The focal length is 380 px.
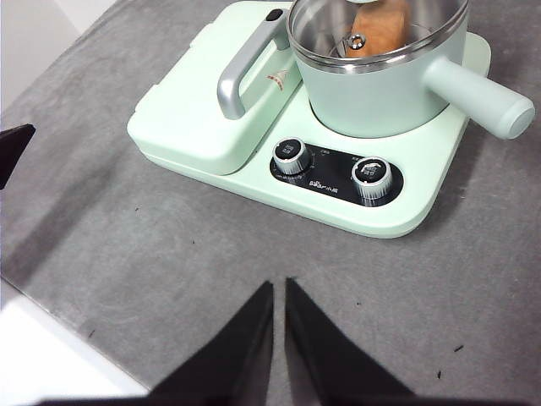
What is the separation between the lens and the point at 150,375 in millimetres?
369

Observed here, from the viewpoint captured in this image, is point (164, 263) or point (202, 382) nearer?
point (202, 382)

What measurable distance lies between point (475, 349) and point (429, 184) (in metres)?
0.135

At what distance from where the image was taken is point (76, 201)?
1.784 feet

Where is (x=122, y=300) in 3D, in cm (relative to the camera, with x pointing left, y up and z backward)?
(17.3, -11.0, -42.7)

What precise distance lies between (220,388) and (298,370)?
3.2 cm

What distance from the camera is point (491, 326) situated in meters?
0.302

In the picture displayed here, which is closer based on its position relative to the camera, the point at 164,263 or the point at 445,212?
the point at 445,212

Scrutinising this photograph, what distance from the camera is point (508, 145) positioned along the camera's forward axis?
1.255ft

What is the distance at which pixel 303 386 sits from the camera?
91 mm

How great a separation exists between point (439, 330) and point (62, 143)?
619mm

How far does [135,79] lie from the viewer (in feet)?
2.209

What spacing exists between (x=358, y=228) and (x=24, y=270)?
439 mm

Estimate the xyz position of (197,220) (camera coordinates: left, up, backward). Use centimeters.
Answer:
(9.6, -2.2, -45.6)

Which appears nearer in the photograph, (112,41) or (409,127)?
(409,127)

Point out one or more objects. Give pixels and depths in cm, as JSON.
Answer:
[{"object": "potato", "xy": [381, 26], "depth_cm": 33.2}, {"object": "steamer", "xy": [381, 92], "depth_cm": 32.0}]

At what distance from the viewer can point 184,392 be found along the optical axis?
6.8 centimetres

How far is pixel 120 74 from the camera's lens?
2.302ft
